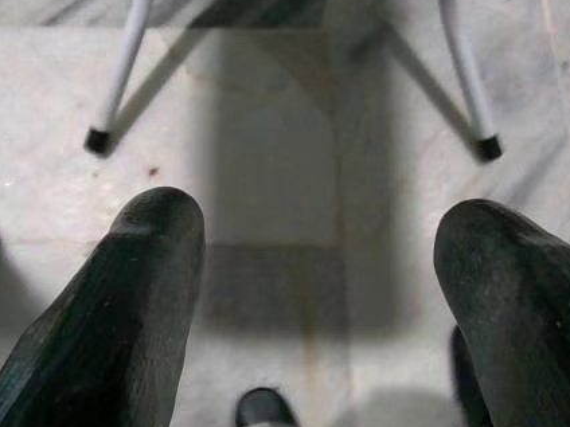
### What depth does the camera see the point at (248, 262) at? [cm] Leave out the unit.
67.5

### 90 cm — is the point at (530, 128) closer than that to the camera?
Yes.

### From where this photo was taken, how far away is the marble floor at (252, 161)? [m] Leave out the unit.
0.694

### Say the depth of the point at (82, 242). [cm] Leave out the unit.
67.5

